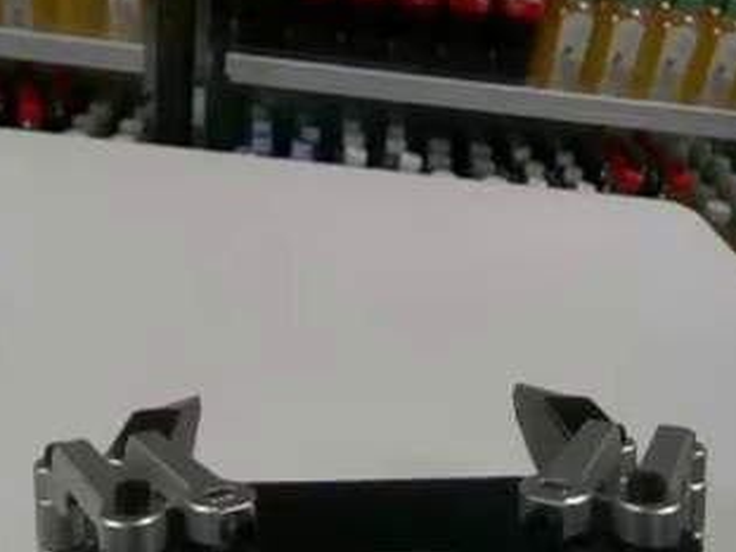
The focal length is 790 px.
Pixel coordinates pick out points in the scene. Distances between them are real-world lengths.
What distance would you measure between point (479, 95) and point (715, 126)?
34.4cm

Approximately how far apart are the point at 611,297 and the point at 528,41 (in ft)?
2.255

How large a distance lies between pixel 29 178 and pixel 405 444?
0.335 metres

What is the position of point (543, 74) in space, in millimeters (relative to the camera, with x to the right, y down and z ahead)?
(250, -287, 1116)

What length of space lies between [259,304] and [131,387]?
0.098 meters

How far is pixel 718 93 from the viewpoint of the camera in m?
1.125

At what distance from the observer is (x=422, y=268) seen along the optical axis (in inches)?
20.21

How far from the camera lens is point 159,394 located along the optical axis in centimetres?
37.9

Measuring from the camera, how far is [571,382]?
433mm

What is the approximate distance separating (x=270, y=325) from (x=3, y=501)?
16.7cm

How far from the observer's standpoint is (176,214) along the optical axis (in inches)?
20.66

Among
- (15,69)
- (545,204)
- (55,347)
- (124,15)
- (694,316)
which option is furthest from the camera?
(15,69)

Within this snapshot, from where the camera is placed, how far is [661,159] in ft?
4.167

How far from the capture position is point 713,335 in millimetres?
494

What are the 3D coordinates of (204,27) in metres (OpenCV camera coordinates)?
(-0.207, -0.315, 0.975)

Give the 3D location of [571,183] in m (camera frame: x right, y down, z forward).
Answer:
(0.317, -0.144, 1.228)

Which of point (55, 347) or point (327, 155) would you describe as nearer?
point (55, 347)

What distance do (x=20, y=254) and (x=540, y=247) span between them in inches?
13.53

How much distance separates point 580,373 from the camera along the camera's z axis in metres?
0.443

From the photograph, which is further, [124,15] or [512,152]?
[512,152]

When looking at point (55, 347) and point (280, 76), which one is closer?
point (55, 347)

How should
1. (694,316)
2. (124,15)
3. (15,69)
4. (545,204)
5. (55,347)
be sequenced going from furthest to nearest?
(15,69), (124,15), (545,204), (694,316), (55,347)

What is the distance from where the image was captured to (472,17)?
107.1 centimetres
